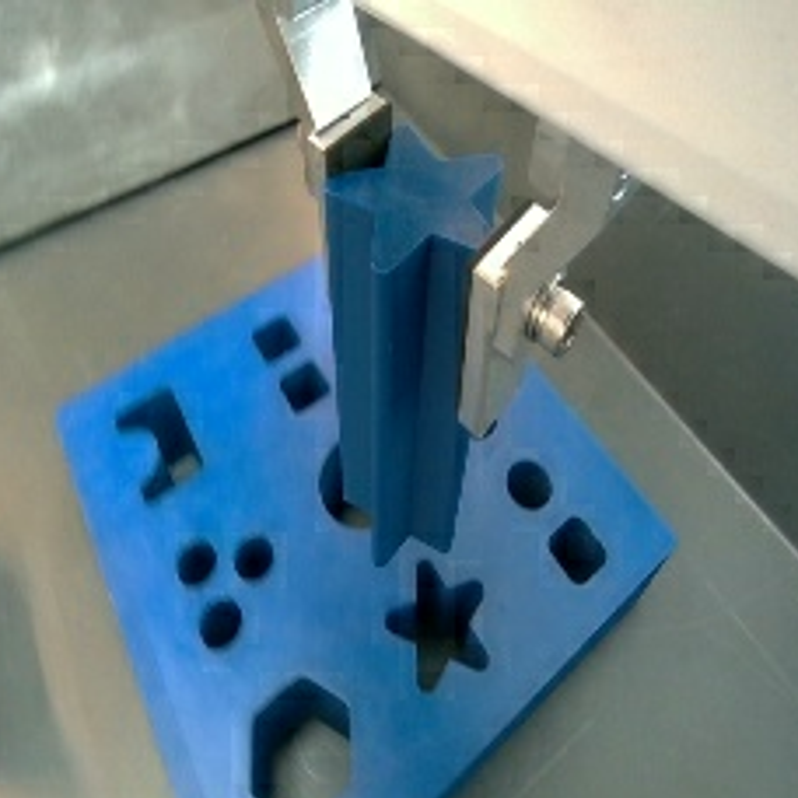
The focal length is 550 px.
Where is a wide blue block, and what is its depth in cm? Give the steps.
Pixel: (246, 610)
Endpoints: (144, 358), (479, 757)
Span in pixels = √((479 - 144)² + (757 - 358)²) = 521 px
Physical span ≈ 23.5 cm
Distance from the camera = focal length · physical span / span in pixels = 550 · 23.5 / 521 = 24.8 cm
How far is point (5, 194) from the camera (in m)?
0.42
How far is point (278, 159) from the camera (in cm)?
47.8
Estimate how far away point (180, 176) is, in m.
0.47
